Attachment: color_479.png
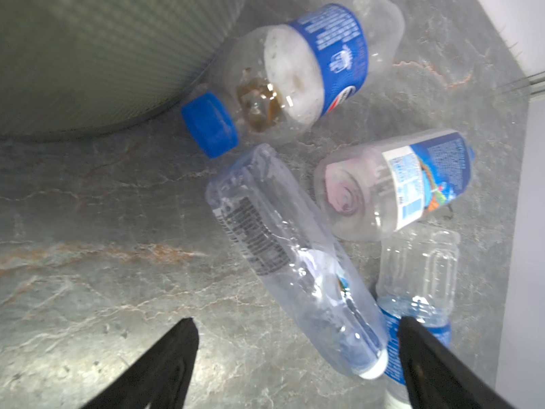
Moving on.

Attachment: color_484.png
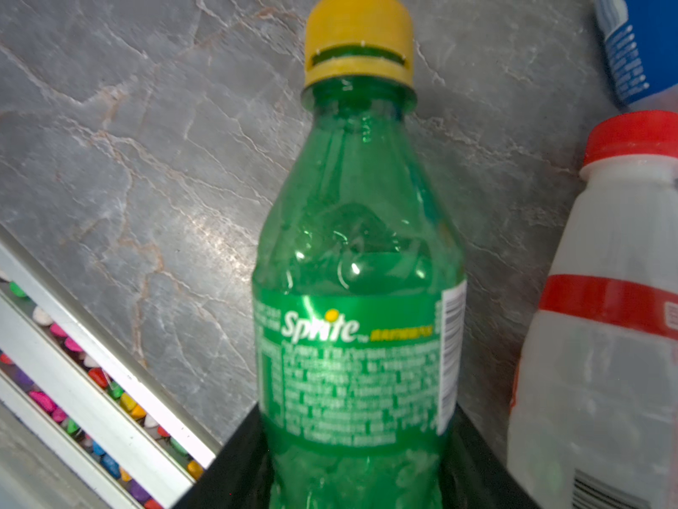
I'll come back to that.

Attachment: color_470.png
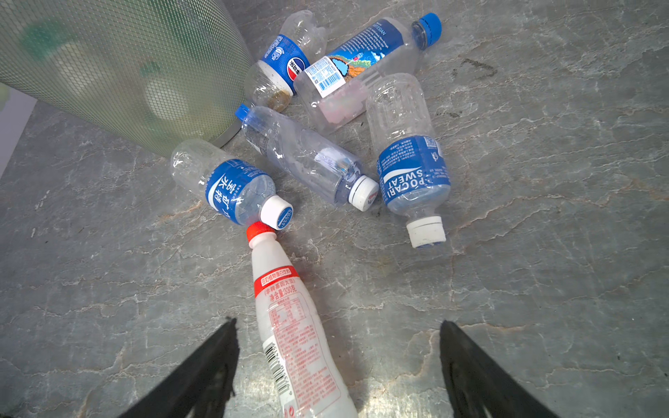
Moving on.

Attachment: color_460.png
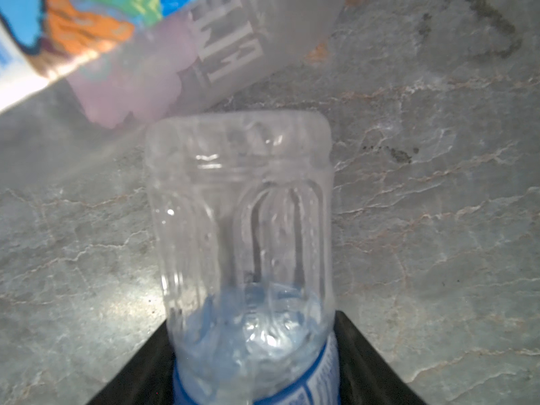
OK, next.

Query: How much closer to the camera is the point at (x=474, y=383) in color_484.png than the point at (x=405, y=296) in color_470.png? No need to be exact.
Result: 0.10 m
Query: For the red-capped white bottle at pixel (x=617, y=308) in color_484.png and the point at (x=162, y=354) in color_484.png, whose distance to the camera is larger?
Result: the point at (x=162, y=354) in color_484.png
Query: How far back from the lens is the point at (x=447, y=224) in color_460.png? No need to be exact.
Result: 0.12 m
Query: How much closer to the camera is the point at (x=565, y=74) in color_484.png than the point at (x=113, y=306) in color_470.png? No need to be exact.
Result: 0.19 m
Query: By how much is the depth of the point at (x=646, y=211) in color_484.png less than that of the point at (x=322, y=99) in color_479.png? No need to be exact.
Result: 0.04 m
